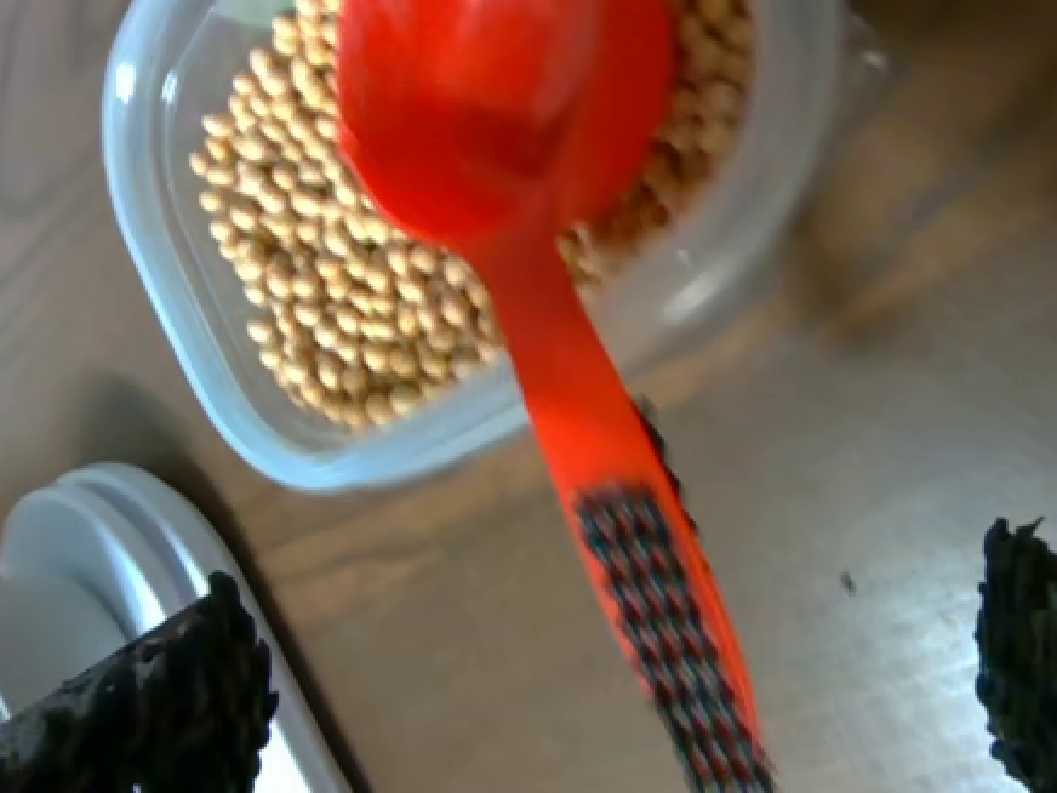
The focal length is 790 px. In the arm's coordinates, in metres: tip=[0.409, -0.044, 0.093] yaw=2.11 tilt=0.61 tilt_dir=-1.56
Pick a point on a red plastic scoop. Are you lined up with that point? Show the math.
Red plastic scoop: pixel (507, 52)
Where the gripper would land if lowered vertically: (679, 571)
Gap right in the picture ≈ -0.044 m
Gap up in the picture ≈ 0.082 m
Picture right, in the arm's axes = (cos(yaw), sin(yaw)) = (cos(2.11), sin(2.11)) = (-0.513, 0.858)
Picture up, in the arm's axes = (-sin(yaw), cos(yaw)) = (-0.858, -0.513)
Move = gap right × picture right + gap up × picture up = -0.044 × (-0.513, 0.858) + 0.082 × (-0.858, -0.513) = (-0.048, -0.080) m
Goal = tip + move = (0.409, -0.044) + (-0.048, -0.080) = (0.361, -0.124) m
Distance to move = √((-0.048)² + (-0.080)²) = 0.093 m
Lined up (within 0.02 m)? 0.093 ≥ 0.02, so no
